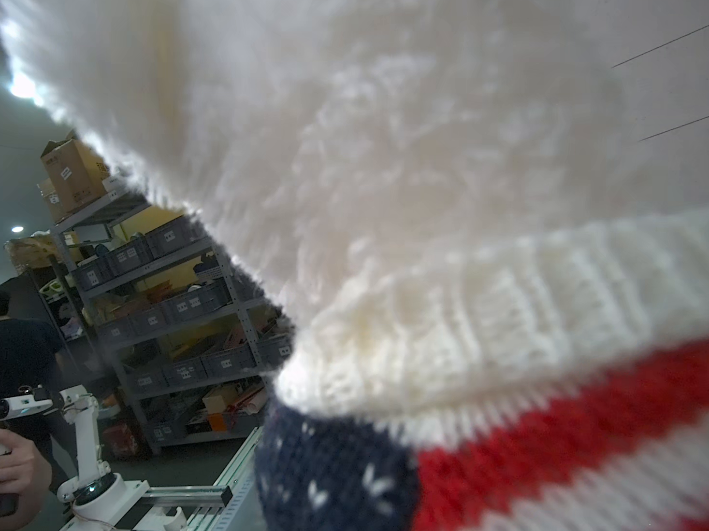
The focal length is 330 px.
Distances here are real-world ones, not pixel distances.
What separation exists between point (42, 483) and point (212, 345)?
76.56 inches

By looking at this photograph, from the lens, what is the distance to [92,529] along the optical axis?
63.0cm

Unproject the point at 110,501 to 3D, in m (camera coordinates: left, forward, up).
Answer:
(0.585, 0.664, -0.529)

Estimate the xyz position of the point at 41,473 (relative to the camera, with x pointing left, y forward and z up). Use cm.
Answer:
(59.5, 51.0, -36.7)

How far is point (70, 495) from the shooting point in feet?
2.114

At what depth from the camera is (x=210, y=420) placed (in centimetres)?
228.5

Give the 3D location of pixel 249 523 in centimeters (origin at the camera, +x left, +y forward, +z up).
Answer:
(21.0, 58.8, -48.2)

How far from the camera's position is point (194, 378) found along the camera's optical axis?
228.6 centimetres

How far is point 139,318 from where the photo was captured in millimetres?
2249

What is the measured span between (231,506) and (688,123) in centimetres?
105.5

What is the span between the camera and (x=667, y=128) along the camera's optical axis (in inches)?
24.65

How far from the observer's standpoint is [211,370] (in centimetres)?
224.1

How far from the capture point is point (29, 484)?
0.483 metres

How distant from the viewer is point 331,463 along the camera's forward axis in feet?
0.196
